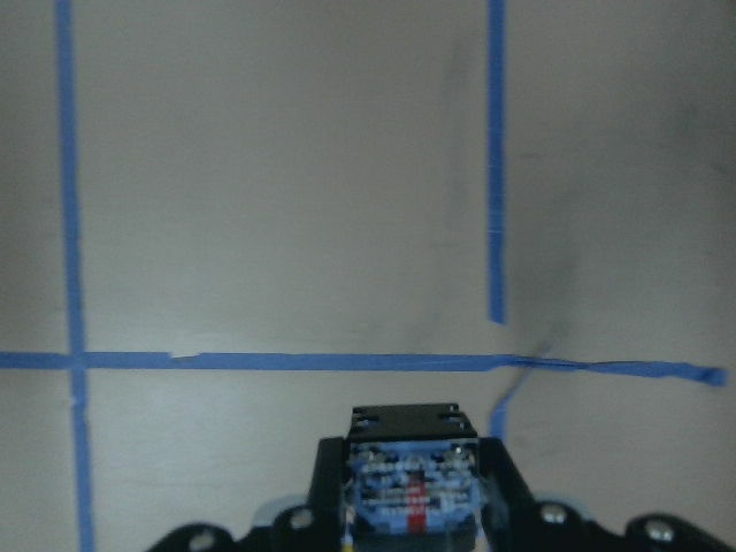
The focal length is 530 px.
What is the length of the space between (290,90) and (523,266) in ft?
0.545

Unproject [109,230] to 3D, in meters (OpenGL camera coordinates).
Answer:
(-0.148, 0.027, -0.304)

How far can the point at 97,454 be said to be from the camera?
31.3cm

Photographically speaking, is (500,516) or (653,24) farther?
(653,24)

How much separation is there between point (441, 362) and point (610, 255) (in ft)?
0.379

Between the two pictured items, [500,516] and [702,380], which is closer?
[500,516]

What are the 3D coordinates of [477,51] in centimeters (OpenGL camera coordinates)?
(6.1, 12.7, -29.9)

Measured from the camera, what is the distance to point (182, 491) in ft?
1.033

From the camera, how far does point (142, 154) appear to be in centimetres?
30.1

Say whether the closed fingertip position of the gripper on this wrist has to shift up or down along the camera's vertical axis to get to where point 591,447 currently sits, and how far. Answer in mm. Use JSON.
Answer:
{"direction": "down", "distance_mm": 43}

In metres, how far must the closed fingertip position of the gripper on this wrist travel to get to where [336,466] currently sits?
0.031

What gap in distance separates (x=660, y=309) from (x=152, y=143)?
1.007 ft

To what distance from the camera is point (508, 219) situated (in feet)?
1.005

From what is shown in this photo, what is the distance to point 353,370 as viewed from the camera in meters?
0.311

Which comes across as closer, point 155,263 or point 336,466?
point 336,466

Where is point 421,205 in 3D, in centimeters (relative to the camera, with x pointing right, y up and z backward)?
(3.0, 4.2, -30.5)

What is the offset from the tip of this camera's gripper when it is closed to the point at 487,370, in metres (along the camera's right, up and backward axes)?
(0.056, 0.003, -0.152)

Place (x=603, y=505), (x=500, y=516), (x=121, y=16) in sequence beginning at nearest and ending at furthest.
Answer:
(x=500, y=516) < (x=121, y=16) < (x=603, y=505)

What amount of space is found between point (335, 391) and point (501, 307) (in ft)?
0.356

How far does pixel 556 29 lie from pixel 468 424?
250 millimetres

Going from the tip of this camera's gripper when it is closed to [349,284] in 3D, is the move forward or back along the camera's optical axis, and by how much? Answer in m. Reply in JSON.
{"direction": "forward", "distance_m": 0.147}

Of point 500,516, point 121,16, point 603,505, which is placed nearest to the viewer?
point 500,516

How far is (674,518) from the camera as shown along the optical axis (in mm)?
106

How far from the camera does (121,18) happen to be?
295 millimetres

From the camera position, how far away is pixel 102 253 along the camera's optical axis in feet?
0.999

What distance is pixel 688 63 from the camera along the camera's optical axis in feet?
0.986

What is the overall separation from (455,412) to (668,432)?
0.231 meters
